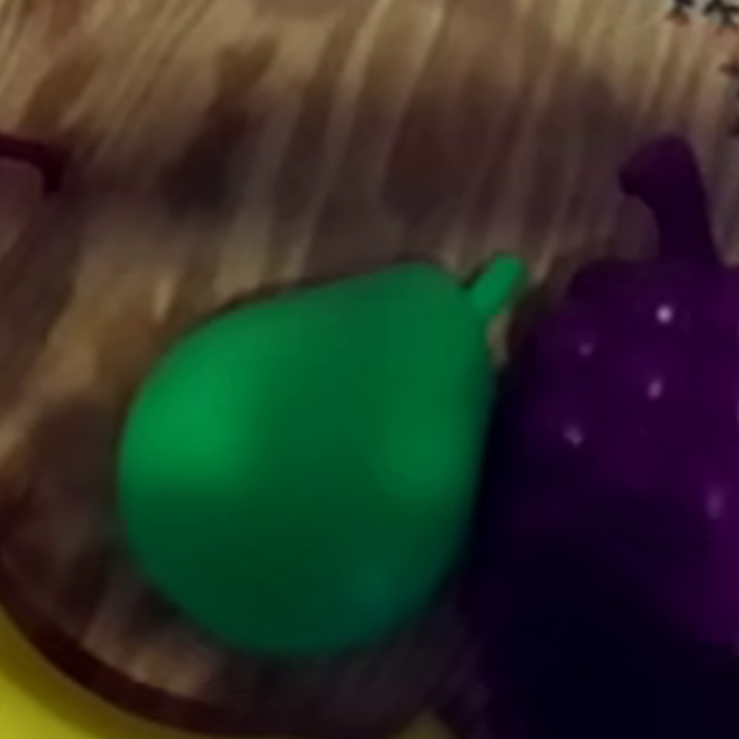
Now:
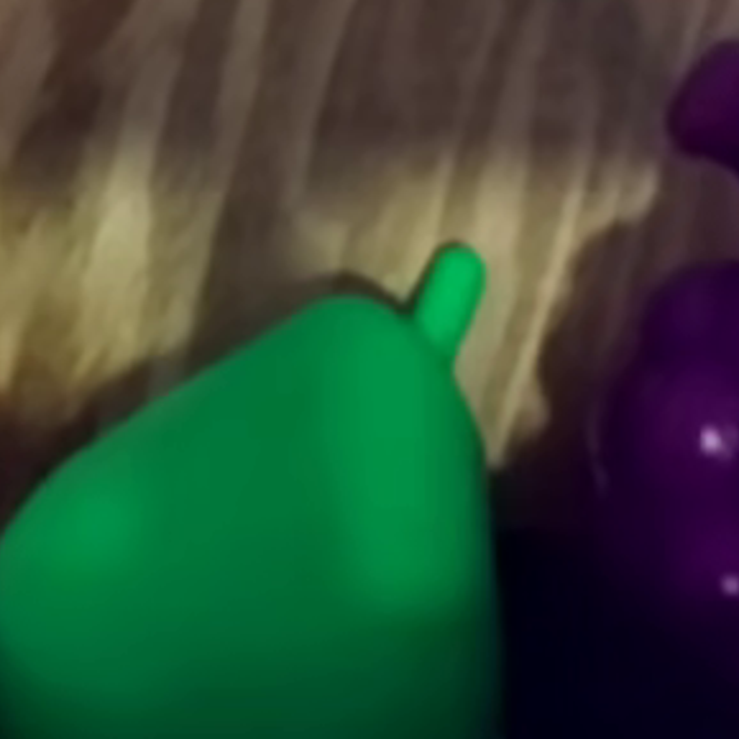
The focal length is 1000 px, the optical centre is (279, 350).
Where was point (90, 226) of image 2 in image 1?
[231, 211]
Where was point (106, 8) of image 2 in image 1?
[252, 66]
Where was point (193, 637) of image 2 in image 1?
[297, 418]
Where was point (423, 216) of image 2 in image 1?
[457, 218]
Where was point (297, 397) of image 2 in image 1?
[369, 298]
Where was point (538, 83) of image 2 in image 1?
[540, 133]
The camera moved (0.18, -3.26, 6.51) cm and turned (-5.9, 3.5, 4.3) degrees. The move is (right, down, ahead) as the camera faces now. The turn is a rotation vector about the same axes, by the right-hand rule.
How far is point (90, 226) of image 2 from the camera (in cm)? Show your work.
In image 1: (231, 211)
Lens distortion: small
Corrected for the turn = (231, 211) rotated by (5.9, -3.5, -4.3) degrees = (153, 110)
Disparity in y = 110 - 226 = -116 px
Pixels from centre = 110 - 350 = -240 px
Depth = (focal length × move down - pixels from centre × move ahead) / disparity = (1000 × (-3.26) - (-240) × 6.51) / (-116) = (-3260 - (-1562.4)) / (-116) = -1697.6 / (-116) = 14.6 cm
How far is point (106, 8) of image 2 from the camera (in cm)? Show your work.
In image 1: (252, 66)
Lens distortion: too large to triangulate
Estimated depth ≈ 14.3 cm
